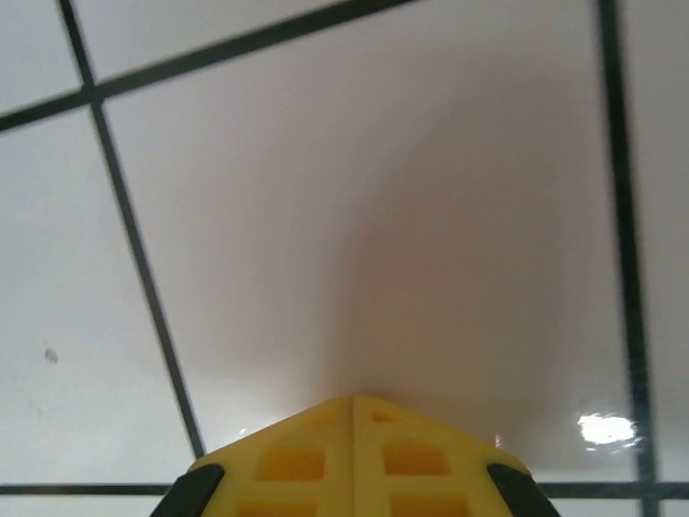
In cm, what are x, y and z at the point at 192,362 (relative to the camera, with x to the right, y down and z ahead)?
(-3.7, 2.4, 10.2)

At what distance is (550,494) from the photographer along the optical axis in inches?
3.47

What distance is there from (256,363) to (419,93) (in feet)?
0.220

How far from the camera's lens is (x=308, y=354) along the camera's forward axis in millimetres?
94

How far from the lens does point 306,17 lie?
0.257ft

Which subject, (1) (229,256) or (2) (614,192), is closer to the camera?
(2) (614,192)

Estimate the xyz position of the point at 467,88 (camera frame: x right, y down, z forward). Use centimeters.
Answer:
(2.2, -3.1, 7.5)

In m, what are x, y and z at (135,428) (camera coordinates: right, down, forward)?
(-0.055, 0.044, 0.112)

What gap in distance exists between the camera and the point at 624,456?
83mm

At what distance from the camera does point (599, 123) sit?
0.071 meters

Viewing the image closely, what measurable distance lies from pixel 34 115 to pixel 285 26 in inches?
2.51

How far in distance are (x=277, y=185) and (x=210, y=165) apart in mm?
15

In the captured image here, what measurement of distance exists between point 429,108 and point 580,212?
0.107 ft

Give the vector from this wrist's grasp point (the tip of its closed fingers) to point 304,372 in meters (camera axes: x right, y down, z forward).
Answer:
(-0.011, -0.010, 0.002)

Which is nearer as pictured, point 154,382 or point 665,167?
point 665,167

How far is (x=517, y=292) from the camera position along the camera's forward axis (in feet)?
0.264

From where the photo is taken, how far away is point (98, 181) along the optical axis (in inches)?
3.81

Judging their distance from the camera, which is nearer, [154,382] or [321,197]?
[321,197]

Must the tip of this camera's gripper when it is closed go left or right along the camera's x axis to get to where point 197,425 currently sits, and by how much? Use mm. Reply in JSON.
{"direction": "left", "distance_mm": 39}

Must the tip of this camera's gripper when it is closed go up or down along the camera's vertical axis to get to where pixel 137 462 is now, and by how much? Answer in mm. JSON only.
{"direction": "down", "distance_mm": 20}

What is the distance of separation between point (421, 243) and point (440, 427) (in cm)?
3.4

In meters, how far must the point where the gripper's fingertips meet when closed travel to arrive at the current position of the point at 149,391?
0.054

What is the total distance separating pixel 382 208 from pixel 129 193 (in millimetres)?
58

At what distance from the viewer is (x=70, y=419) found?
0.383ft

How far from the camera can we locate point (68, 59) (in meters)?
0.092
